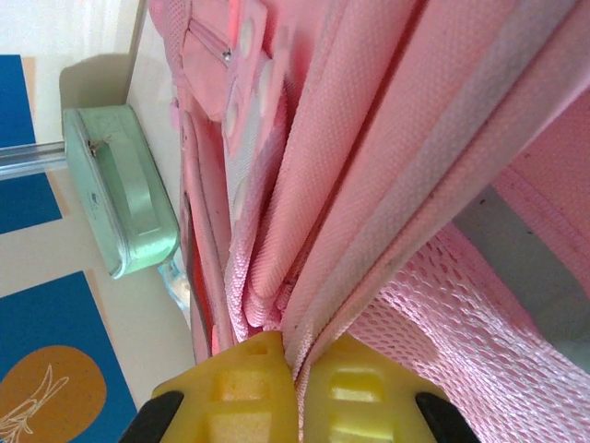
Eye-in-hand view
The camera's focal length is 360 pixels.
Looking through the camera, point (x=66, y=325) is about 64.9 centimetres away.
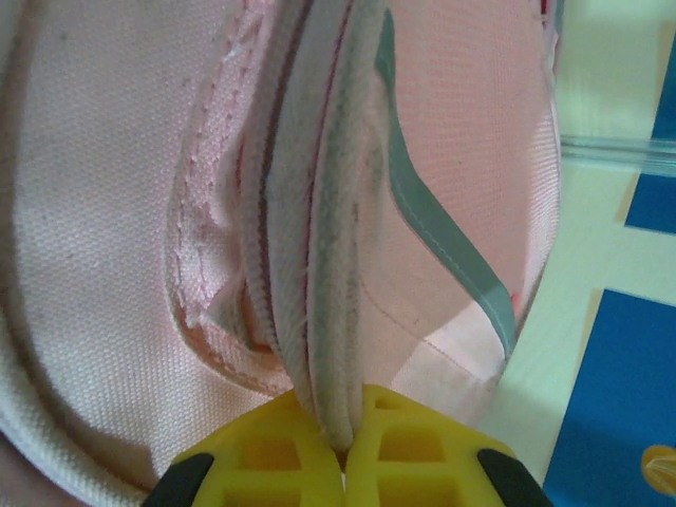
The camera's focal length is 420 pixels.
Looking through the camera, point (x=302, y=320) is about 6.8 centimetres away.
